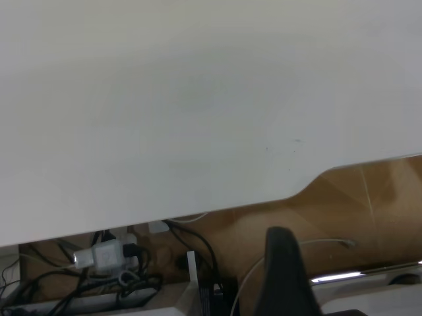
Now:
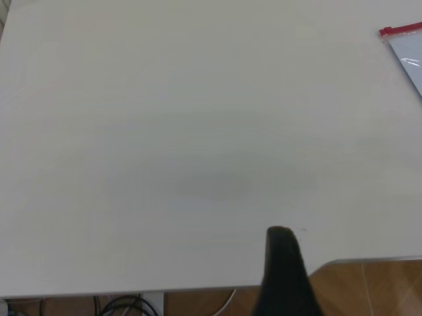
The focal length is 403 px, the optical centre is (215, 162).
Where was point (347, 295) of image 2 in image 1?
[340, 172]
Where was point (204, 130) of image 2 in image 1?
[178, 38]
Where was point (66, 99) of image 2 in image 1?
[12, 17]
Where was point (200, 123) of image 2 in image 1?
[172, 29]
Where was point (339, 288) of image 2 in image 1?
hidden
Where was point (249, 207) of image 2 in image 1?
[238, 122]
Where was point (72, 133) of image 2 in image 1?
[27, 59]
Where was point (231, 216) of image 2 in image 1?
[220, 135]
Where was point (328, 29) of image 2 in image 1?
out of view
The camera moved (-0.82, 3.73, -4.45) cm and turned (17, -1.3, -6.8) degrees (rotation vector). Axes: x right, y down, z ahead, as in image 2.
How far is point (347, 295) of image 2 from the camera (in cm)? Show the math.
In image 1: (340, 172)
Lens distortion: small
With the camera's turn undone = (340, 172) rotated by (-17, 1.3, 6.8) degrees = (348, 313)
Disparity in y = 313 - 295 = 18 px
Pixels from centre = 313 - 162 = 151 px
Depth = (focal length × move down - pixels from centre × move ahead) / disparity = (403 × 3.73 - 151 × (-4.45)) / 18 = (1503.19 - (-671.95)) / 18 = 2175.14 / 18 = 120.8 cm
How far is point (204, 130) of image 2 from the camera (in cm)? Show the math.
In image 1: (178, 38)
Lens distortion: small
With the camera's turn undone = (178, 38) rotated by (-17, 1.3, 6.8) degrees = (196, 158)
Disparity in y = 158 - 130 = 28 px
Pixels from centre = 158 - 162 = -4 px
Depth = (focal length × move down - pixels from centre × move ahead) / disparity = (403 × 3.73 - (-4) × (-4.45)) / 28 = (1503.19 - 17.8) / 28 = 1485.39 / 28 = 53.0 cm
